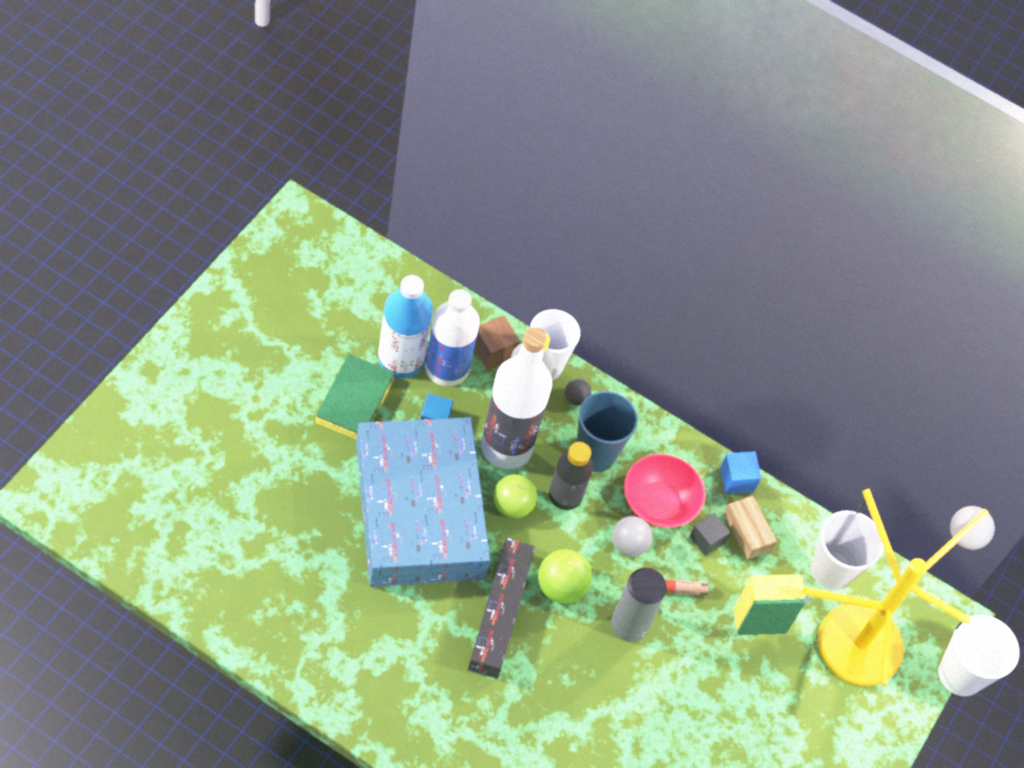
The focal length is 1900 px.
is the box near x=501, y=608 behind pixel x=136, y=263 depth-wise
=> No.
How far are the box near x=501, y=608 and the bottle near x=452, y=340 from each other? Reply in plain English.
=> Around 38 centimeters.
Are the camera and the sponge near x=354, y=396 separated by more than 100 centimeters?
=> Yes.
What is the direct line distance between pixel x=794, y=740 and the sponge near x=354, y=396? Reply in plain English.
=> Approximately 78 centimeters.
What distance is the bottle near x=452, y=340 from the camera at? Reply in plain English.
=> The depth is 266 centimeters.
